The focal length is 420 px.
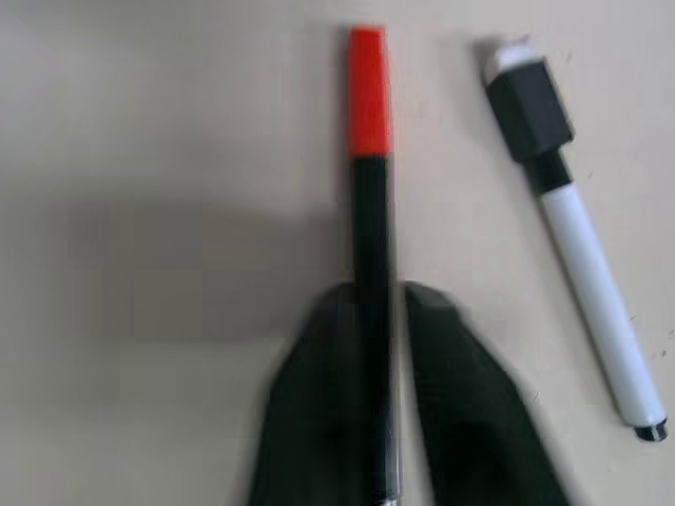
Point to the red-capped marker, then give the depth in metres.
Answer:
(370,159), 0.102 metres

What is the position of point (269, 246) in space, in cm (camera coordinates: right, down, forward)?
(-1.7, -0.3, 10.3)

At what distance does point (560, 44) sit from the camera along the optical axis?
0.12 m

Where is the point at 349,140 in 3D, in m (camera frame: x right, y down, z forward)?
(0.002, -0.030, 0.105)

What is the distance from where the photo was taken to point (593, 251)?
11.0 cm

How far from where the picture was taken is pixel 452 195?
11.0cm

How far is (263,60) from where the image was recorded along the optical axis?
0.10m

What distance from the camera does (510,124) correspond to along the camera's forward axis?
110 mm

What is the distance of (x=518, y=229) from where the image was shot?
113 mm

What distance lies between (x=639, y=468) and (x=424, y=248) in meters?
0.09

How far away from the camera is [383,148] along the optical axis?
10.3 centimetres

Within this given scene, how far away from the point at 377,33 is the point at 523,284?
0.08 meters

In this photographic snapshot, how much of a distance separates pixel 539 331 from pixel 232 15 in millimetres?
116

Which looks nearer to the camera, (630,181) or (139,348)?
(139,348)

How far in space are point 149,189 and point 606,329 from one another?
0.12 meters

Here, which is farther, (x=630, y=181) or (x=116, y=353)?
(x=630, y=181)

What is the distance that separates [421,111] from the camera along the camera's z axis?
0.360 feet
